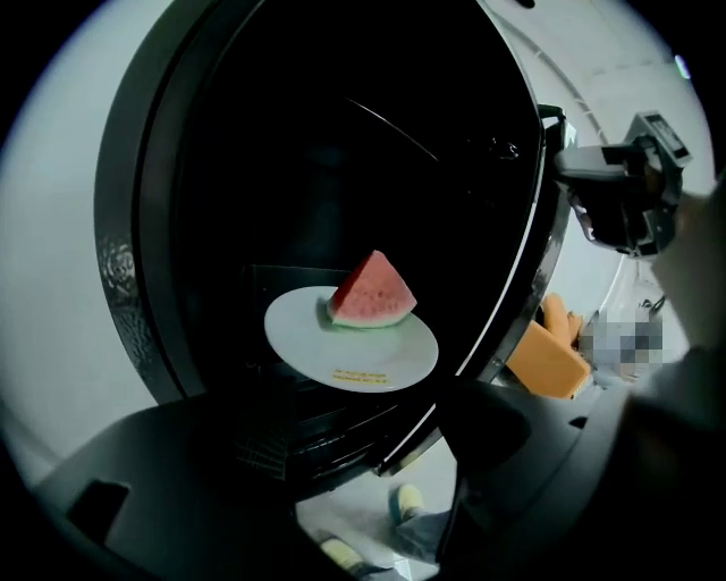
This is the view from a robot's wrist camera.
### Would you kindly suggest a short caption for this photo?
Watermelon wedge against a dark interior

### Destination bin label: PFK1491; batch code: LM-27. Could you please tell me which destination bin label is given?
The destination bin label is PFK1491.

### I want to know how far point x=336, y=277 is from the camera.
about 34.5 cm

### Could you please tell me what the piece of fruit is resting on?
A white plate

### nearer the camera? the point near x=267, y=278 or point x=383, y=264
point x=383, y=264

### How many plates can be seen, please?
One

